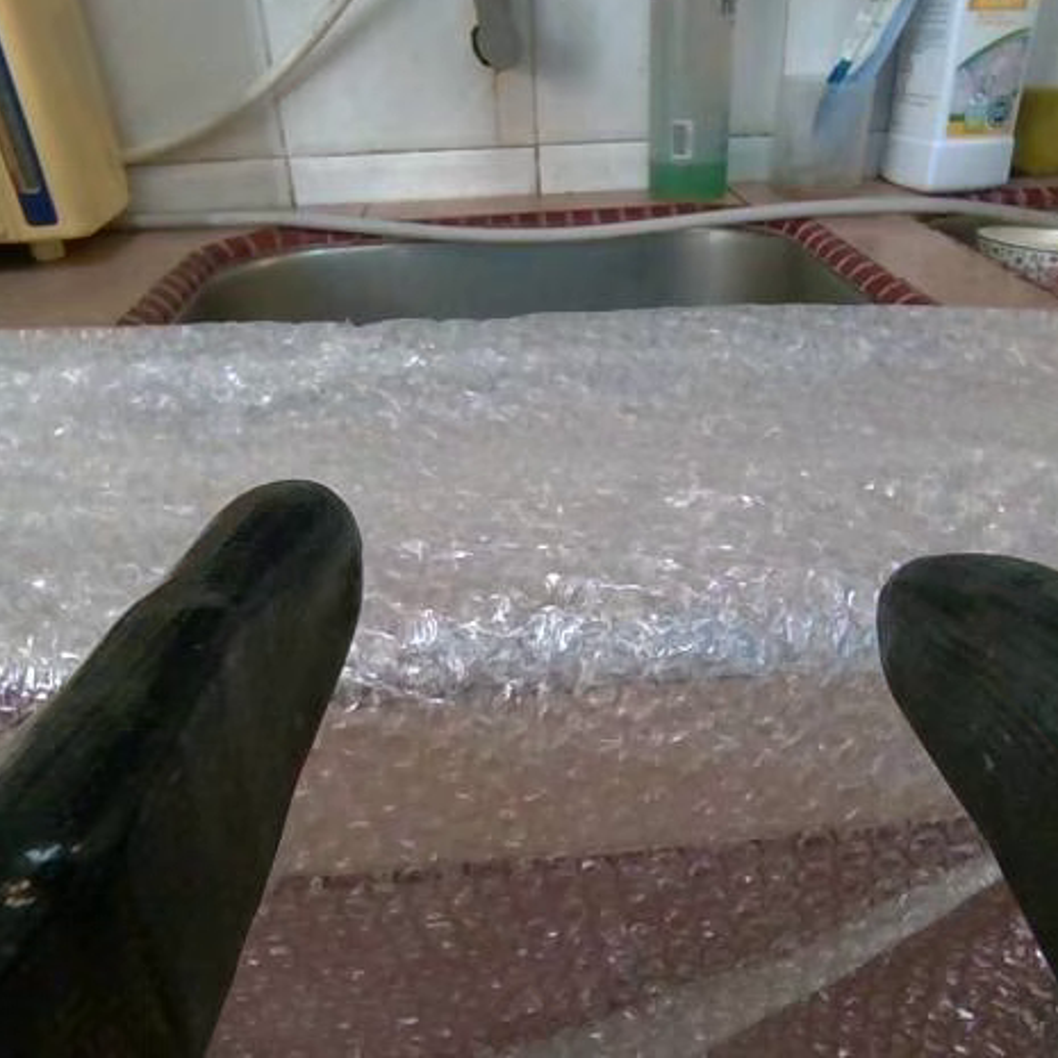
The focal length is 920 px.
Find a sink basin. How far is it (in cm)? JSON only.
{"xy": [704, 267], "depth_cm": 65.9}
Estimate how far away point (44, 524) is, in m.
0.252
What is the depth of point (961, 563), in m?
0.096
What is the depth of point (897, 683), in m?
0.103
